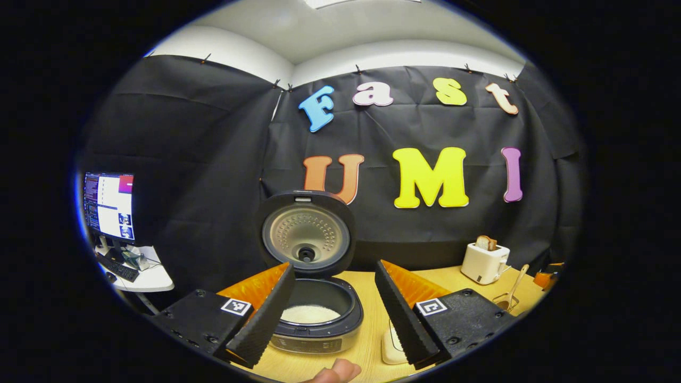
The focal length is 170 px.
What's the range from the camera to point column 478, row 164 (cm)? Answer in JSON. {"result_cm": 52.4}
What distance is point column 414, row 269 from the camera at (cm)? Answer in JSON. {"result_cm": 63.9}
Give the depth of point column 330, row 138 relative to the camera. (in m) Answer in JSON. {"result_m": 0.829}
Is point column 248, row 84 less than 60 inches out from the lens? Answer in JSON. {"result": true}
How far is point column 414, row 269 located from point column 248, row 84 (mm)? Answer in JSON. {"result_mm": 1517}
